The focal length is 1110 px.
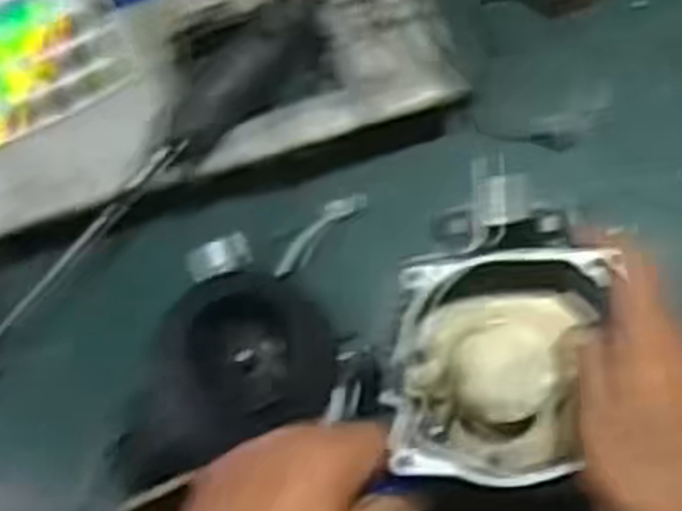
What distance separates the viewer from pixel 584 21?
2.687ft

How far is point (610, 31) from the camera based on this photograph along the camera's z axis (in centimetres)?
81.7

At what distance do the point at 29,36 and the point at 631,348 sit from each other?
18.28 inches

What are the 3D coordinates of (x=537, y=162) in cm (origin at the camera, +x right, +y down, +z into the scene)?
(14.3, -6.8, 79.9)

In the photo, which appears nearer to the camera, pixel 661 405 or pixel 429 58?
pixel 661 405

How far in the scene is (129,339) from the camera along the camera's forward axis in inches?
31.47

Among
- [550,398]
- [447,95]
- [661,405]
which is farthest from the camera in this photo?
[447,95]

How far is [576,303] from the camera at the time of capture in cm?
57.7

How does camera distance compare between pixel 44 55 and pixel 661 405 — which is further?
pixel 44 55

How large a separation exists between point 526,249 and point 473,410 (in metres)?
0.084

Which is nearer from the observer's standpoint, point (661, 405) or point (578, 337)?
point (661, 405)

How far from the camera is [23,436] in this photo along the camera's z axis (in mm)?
774

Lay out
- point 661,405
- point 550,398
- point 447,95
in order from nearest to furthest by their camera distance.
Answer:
point 661,405
point 550,398
point 447,95

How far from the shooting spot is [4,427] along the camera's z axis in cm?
76.9

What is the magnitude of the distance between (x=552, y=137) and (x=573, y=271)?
0.886ft

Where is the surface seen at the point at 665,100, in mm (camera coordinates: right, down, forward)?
(240, -114, 804)

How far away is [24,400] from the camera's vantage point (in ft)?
2.545

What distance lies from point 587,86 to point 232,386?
1.176 feet

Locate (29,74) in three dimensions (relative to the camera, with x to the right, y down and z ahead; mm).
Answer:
(-210, -123, 762)

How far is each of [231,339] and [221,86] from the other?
182 mm

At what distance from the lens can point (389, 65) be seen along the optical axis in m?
0.762

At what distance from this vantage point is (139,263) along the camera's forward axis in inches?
31.48

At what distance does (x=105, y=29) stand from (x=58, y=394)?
0.254 meters
